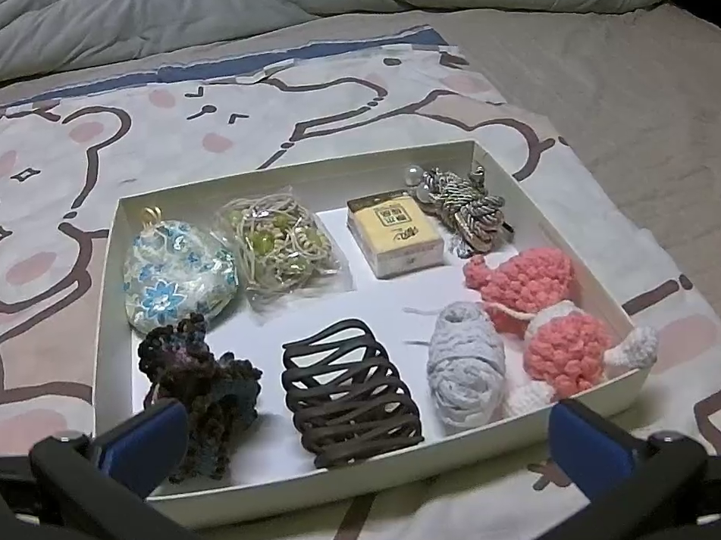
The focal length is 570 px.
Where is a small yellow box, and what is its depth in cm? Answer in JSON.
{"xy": [398, 234], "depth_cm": 42.0}
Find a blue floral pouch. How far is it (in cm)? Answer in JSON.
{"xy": [180, 273], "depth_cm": 38.5}
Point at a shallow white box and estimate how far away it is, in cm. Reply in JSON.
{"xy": [110, 313], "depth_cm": 35.0}
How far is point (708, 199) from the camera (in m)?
0.544
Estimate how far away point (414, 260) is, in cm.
42.5
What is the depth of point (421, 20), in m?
0.876
